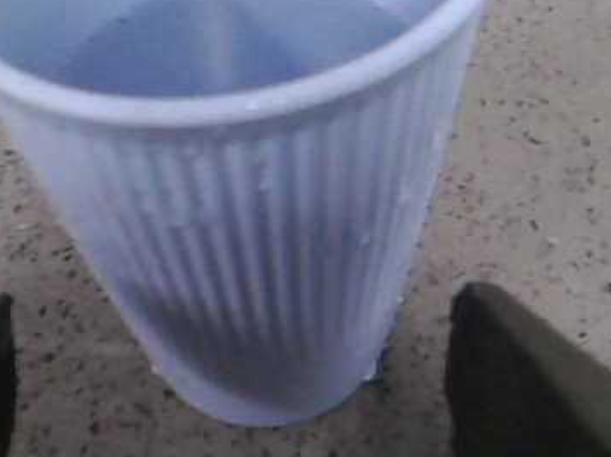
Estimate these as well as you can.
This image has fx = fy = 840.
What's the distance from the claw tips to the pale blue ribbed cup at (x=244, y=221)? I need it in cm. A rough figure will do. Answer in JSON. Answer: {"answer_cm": 2}
